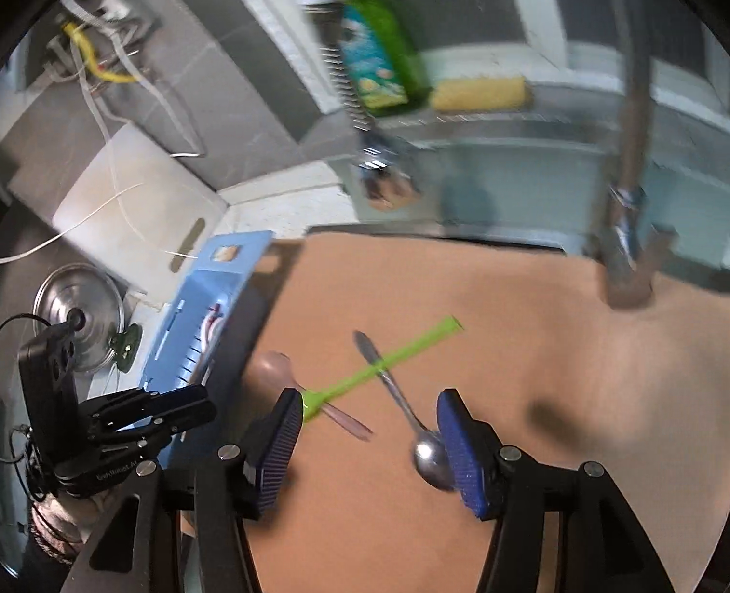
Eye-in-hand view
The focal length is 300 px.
| range to the spot at pixel (580, 427) | 0.153 metres |
| farther object (the spot at pixel (197, 425) | the spot at pixel (377, 103)) | the spot at pixel (377, 103) |
| further back: the spot at pixel (566, 179) or the spot at pixel (208, 168) | the spot at pixel (208, 168) |
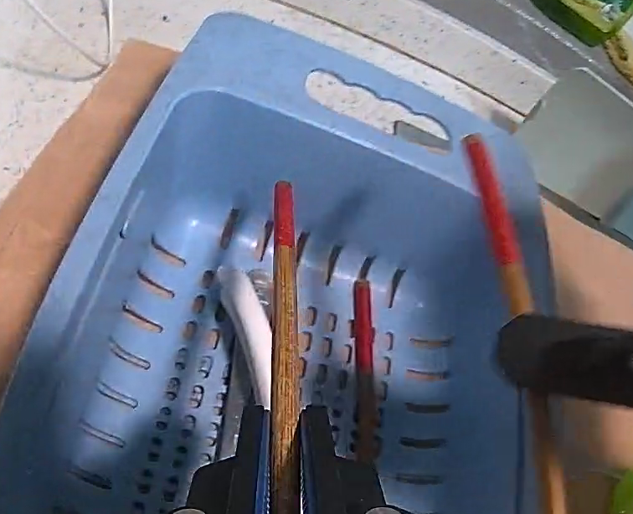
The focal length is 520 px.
| range to the spot at pixel (77, 492) | 0.162 metres |
| farther object (the spot at pixel (387, 112) | the spot at pixel (448, 20)) | the spot at pixel (448, 20) |
| further back: the spot at pixel (417, 162) or the spot at pixel (98, 48) | the spot at pixel (98, 48) |
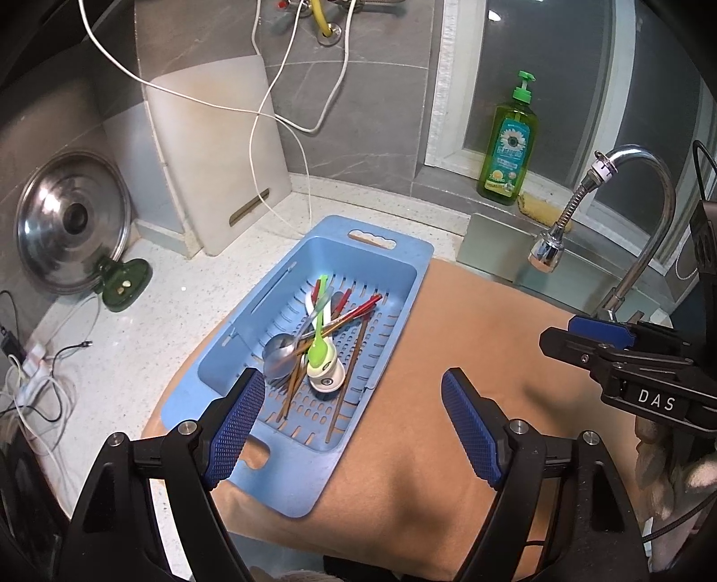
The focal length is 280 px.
| range to the spot at pixel (438, 384) | 0.306 metres |
| farther object (the spot at pixel (143, 386) | the spot at pixel (295, 470)) | the spot at pixel (143, 386) |
| further back: the spot at pixel (377, 224) or the spot at pixel (267, 406) | the spot at pixel (377, 224) |
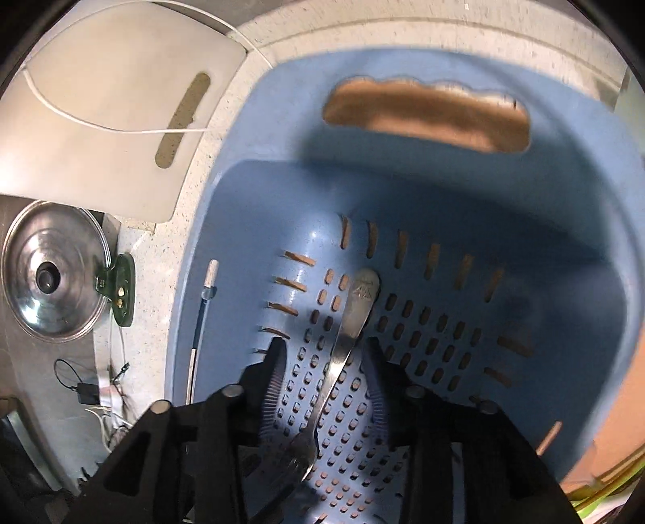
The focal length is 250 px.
| range to the spot at pixel (177, 252) | 0.254 metres |
| farther object (the spot at pixel (422, 288) | the spot at pixel (163, 177)) | the spot at pixel (163, 177) |
| further back: the spot at pixel (381, 102) or the spot at pixel (216, 132) | the spot at pixel (216, 132) |
